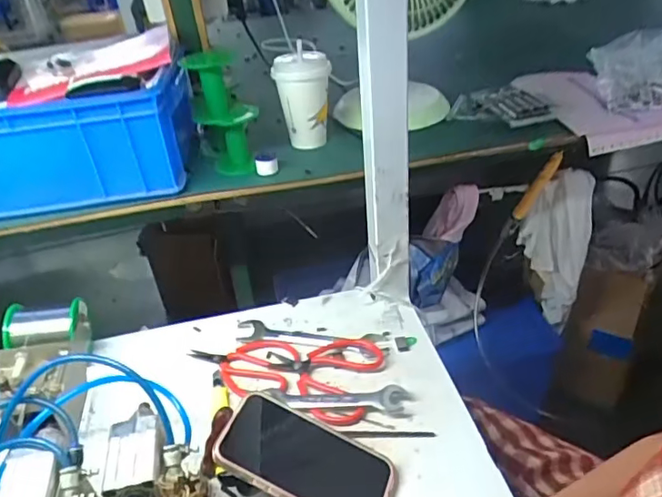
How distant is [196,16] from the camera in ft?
2.562

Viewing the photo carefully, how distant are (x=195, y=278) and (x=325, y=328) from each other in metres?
1.131

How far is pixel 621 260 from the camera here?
117.2 cm

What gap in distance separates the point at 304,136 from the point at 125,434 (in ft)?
1.461

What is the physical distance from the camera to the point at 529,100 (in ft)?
2.556

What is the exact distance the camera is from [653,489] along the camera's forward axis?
0.256 m

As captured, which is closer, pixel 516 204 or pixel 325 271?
pixel 516 204

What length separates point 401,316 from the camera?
661 millimetres

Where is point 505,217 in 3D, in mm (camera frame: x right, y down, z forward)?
(324, -58, 1008)

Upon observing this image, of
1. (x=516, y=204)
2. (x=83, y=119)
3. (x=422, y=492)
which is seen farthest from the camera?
(x=516, y=204)

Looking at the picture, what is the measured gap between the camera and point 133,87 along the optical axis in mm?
585

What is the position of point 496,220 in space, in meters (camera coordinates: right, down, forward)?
(0.309, -0.052, 1.009)

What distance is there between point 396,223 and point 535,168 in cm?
44.3

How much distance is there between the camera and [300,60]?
2.209 feet

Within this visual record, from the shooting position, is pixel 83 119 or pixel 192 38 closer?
pixel 83 119

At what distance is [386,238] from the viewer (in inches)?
24.45

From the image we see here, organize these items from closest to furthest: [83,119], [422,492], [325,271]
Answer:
1. [422,492]
2. [83,119]
3. [325,271]

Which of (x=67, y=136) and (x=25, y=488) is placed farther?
(x=67, y=136)

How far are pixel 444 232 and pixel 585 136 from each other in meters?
0.332

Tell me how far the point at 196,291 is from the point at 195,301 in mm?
47

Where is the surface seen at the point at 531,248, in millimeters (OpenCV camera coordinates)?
(389, -1, 1051)

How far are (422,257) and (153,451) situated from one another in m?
0.684

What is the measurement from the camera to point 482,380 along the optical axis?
1.066 metres
